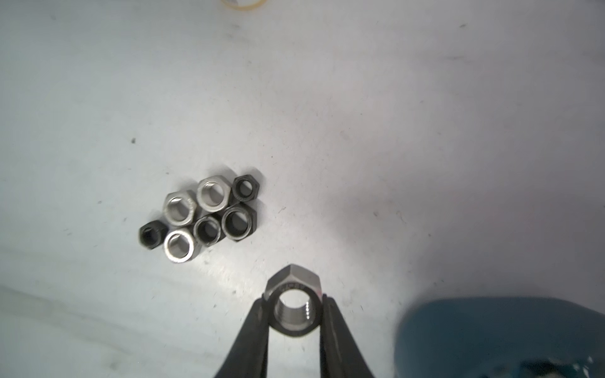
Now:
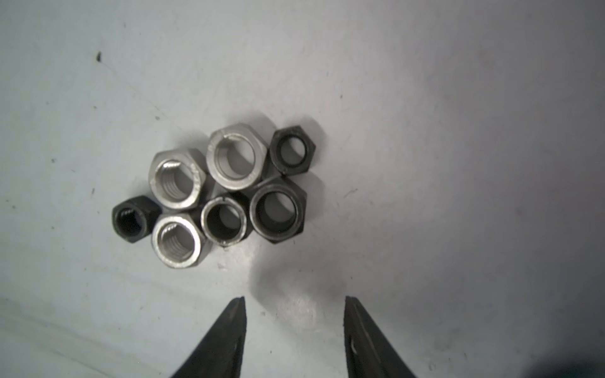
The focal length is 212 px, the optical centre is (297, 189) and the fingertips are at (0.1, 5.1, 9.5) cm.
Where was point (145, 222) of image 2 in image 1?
[159, 235]
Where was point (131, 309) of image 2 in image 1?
[146, 298]
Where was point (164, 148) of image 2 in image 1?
[172, 190]
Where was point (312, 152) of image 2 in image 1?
[256, 188]
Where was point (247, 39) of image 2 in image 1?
[218, 128]
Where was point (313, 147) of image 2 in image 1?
[257, 185]
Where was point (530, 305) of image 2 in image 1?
[392, 270]
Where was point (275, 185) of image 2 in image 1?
[235, 207]
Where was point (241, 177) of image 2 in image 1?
[217, 204]
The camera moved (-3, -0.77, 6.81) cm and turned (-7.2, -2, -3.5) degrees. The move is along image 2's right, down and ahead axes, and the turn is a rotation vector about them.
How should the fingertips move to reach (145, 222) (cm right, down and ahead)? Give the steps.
Match in image 1: (159, 235)
Lens distortion: small
Without the rotation = (159, 235) rotated by (7.2, 2, 3.5) degrees = (170, 199)
Disparity in x = 170 − 145 = 25 px
Pixels from centre = 170 − 297 = -127 px
Depth = (focal length × move right − pixels from centre × move ahead) / disparity = (212 × (-3) − (-127) × 6.81) / 25 = (-636 − (-864.87)) / 25 = 228.87 / 25 = 9.2 cm
Right of the camera = (x − centre x) × depth / focal length = (145 − 297) × 9.2 / 212 = -6.6 cm
Down from the camera = (y − centre y) × depth / focal length = (222 − 189) × 9.2 / 212 = 1.4 cm
Offset = (right, down, depth) − fingertips = (-6.6, 1.4, 9.2) − (0.1, 5.1, 9.5) = (-6.7, -3.7, -0.3) cm
Between the fingers? no
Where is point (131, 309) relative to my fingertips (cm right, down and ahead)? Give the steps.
Match in image 1: (146, 298)
Lens distortion: small
Without the rotation = (146, 298) rotated by (7.2, 2, 3.5) degrees = (159, 256)
Disparity in y = 256 − 309 = -53 px
Pixels from centre = 256 − 189 = 67 px
Depth = (focal length × move down − pixels from centre × move ahead) / disparity = (212 × (-0.77) − 67 × 6.81) / (-53) = (-163.24 − 456.27) / (-53) = -619.51 / (-53) = 11.7 cm
Right of the camera ≈ -9.2 cm
Down from the camera ≈ 6.2 cm
Offset = (right, down, depth) − fingertips = (-9.2, 6.2, 11.7) − (0.1, 5.1, 9.5) = (-9.3, 1.1, 2.2) cm
Between the fingers? no
